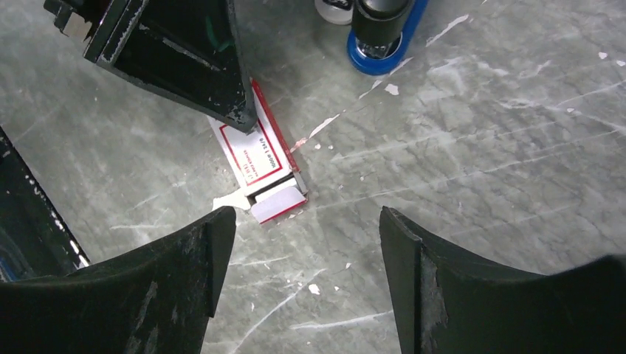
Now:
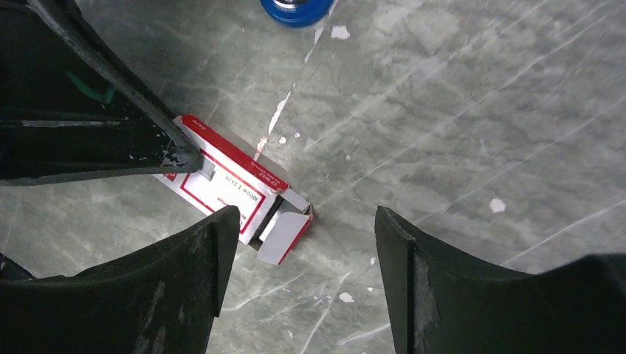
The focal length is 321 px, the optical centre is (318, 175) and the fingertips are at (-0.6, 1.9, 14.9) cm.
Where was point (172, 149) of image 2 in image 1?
[241, 107]
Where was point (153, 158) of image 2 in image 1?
[223, 108]
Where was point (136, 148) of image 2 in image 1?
[217, 95]
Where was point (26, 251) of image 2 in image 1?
[39, 150]
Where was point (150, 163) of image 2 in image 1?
[220, 110]
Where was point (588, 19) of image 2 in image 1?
[551, 150]
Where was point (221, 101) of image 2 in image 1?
[282, 98]
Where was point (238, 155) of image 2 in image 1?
[281, 139]
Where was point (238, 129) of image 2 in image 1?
[287, 124]
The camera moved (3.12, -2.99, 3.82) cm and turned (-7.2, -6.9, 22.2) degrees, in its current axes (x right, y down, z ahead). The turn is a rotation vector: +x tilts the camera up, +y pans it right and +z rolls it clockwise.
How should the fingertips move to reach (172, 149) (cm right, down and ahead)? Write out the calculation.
In image 1: (241, 107)
Lens distortion: small
With the camera's turn undone = (241, 107) rotated by (7.2, 6.9, -22.2) degrees = (251, 94)
Parallax in x = 251 - 172 = 79 px
Pixels from centre = 251 - 318 = -67 px
Depth = (focal length * move right - pixels from centre * move ahead) / parallax = (321 * 3.12 - (-67) * 3.82) / 79 = (1001.52 - (-255.94)) / 79 = 1257.46 / 79 = 15.9 cm
Right of the camera = (x - centre x) * depth / focal length = (172 - 318) * 15.9 / 321 = -7.2 cm
Down from the camera = (y - centre y) * depth / focal length = (149 - 175) * 15.9 / 321 = -1.3 cm
From the fingertips = (right, down, depth) - fingertips = (-7.2, -1.3, 15.9) - (-0.6, 1.9, 14.9) = (-6.6, -3.2, 1.0) cm
Between the fingers? no
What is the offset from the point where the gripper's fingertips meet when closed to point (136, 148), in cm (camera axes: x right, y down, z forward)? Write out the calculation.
In image 1: (217, 95)
Lens distortion: small
With the camera's turn undone = (217, 95) rotated by (7.2, 6.9, -22.2) degrees = (225, 93)
Parallax in x = 225 - 136 = 89 px
Pixels from centre = 225 - 318 = -93 px
Depth = (focal length * move right - pixels from centre * move ahead) / parallax = (321 * 3.12 - (-93) * 3.82) / 89 = (1001.52 - (-355.26)) / 89 = 1356.78 / 89 = 15.2 cm
Right of the camera = (x - centre x) * depth / focal length = (136 - 318) * 15.2 / 321 = -8.6 cm
Down from the camera = (y - centre y) * depth / focal length = (148 - 175) * 15.2 / 321 = -1.3 cm
From the fingertips = (right, down, depth) - fingertips = (-8.6, -1.3, 15.2) - (-0.6, 1.9, 14.9) = (-8.0, -3.2, 0.3) cm
Between the fingers? no
